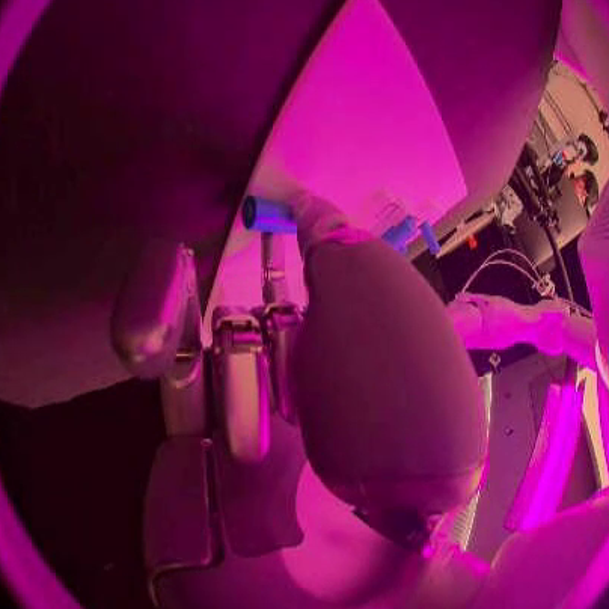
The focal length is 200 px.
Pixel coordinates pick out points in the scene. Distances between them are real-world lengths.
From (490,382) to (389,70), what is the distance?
350.0 cm

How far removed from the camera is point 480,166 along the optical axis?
0.648ft

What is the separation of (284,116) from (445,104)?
4.45 inches

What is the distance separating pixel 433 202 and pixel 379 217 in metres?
0.13

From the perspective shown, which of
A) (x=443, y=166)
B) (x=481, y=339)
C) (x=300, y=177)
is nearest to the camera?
(x=300, y=177)

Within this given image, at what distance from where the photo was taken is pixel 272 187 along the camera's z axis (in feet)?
0.33

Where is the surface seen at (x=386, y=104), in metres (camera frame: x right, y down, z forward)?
(0.042, -0.082, 0.078)

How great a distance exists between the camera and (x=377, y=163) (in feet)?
0.39

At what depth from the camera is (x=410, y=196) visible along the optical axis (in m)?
0.18

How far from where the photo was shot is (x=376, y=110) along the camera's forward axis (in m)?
0.08

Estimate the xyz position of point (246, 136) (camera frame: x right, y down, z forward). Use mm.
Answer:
(-26, -58, 74)

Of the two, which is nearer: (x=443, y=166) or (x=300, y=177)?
(x=300, y=177)

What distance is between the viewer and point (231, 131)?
0.226 feet

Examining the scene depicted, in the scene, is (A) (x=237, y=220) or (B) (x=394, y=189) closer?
(A) (x=237, y=220)

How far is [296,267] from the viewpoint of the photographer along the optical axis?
0.21 m

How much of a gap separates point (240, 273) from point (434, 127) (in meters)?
0.18

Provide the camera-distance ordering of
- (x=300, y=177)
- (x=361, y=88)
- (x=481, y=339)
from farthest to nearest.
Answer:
1. (x=481, y=339)
2. (x=300, y=177)
3. (x=361, y=88)

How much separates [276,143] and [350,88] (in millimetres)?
39

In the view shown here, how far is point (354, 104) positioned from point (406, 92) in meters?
0.03

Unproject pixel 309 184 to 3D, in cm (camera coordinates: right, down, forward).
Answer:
(0.3, -5.7, 11.1)

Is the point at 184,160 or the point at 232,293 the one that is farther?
the point at 232,293

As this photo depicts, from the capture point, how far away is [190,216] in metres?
0.10

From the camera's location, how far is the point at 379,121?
0.09 metres
